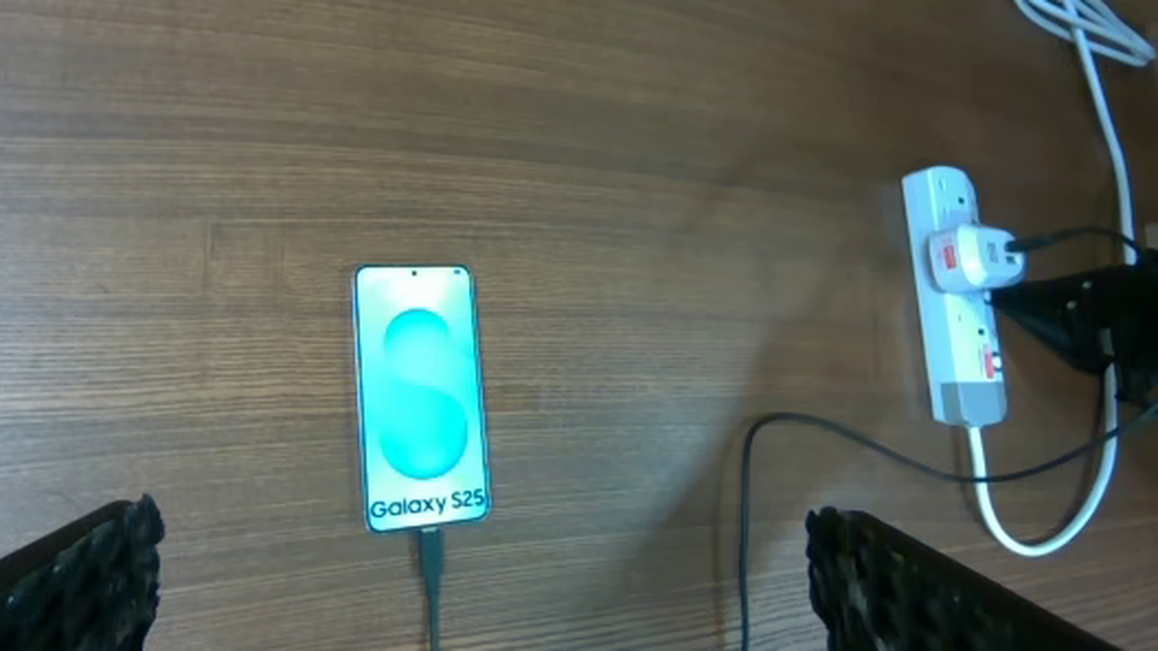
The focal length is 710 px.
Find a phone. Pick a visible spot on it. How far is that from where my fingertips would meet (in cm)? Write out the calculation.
Where the fingertips would meet: at (489, 542), depth ≈ 9.5 cm
Phone: at (415, 299), depth ≈ 40.5 cm
Ahead = object depth − fingertip depth = 40.5 − 9.5 = 31.0 cm
Right of the fingertips ≈ -4.5 cm
Down from the fingertips ≈ -2.9 cm
Straight-line distance = √(ahead² + right² + down²) = √(31.0² + (-4.5)² + (-2.9)²) = 31.5 cm
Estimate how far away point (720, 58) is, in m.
0.537
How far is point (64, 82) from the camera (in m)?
0.365
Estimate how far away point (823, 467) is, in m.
0.499
